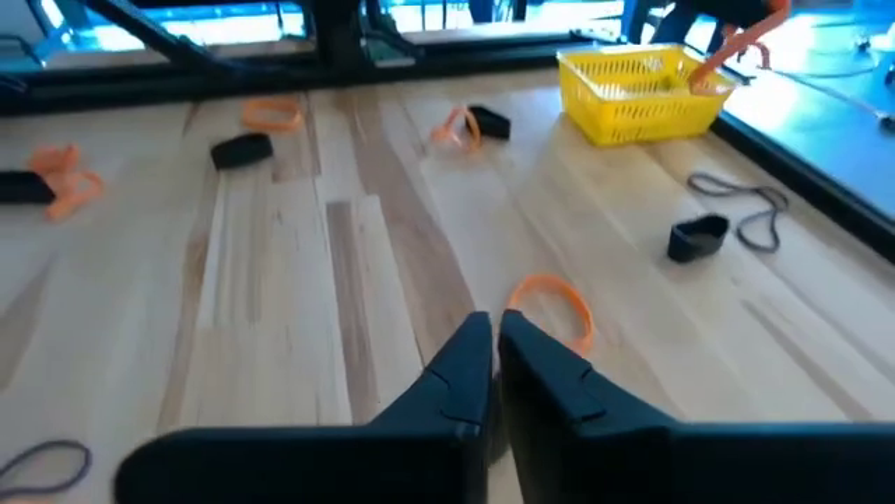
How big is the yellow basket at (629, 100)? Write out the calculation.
Actual size ≈ 16.7 cm
Opposite edges: (562, 101), (734, 82)
Size in the image = √((734 − 562)² + (101 − 82)²) = 173 px
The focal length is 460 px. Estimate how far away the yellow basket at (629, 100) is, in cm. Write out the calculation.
Distance from the camera = focal length × actual size ÷ size in the image = 460 × 16.7 ÷ 173 = 44.4 cm
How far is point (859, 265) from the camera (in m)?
0.340
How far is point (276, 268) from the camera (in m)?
0.321
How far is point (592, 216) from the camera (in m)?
0.373
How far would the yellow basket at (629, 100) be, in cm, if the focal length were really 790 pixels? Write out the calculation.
Distance from the camera = focal length × actual size ÷ size in the image = 790 × 16.7 ÷ 173 = 76.3 cm
